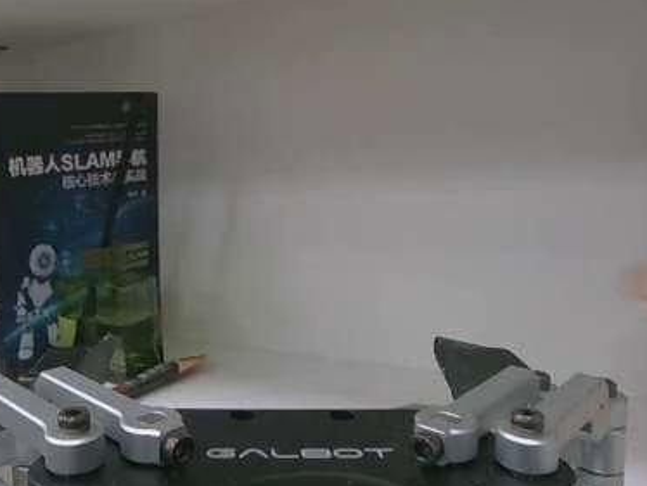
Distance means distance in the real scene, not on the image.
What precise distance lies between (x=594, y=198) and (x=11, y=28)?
1.726ft

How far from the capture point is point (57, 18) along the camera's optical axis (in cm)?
58.0

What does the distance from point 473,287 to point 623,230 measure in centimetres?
11.5

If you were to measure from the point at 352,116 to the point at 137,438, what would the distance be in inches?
18.68

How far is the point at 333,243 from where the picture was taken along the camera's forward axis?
59.8cm

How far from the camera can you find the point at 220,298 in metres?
0.671

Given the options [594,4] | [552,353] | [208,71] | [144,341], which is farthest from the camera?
[208,71]

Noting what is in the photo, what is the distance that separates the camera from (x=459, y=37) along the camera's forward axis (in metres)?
0.513

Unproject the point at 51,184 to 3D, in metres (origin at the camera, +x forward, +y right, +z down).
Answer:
(0.587, -0.246, -0.053)

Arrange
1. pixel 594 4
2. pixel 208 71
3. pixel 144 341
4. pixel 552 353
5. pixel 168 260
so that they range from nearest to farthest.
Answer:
pixel 594 4, pixel 552 353, pixel 144 341, pixel 208 71, pixel 168 260

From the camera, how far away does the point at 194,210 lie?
668 mm

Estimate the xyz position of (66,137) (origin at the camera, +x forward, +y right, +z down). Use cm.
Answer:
(59.5, -23.5, -9.6)

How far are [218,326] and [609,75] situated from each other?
0.410m

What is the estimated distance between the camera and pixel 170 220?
0.687 metres

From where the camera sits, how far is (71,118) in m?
0.596

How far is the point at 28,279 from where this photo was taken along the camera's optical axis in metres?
0.576

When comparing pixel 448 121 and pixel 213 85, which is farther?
pixel 213 85

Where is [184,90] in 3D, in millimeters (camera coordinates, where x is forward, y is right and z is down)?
(648, -137, -150)

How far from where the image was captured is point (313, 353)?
629 mm

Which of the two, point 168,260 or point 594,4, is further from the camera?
point 168,260

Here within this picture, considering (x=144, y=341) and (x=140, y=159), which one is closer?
(x=144, y=341)

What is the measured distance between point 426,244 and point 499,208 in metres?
0.065

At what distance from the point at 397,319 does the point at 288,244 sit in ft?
0.386
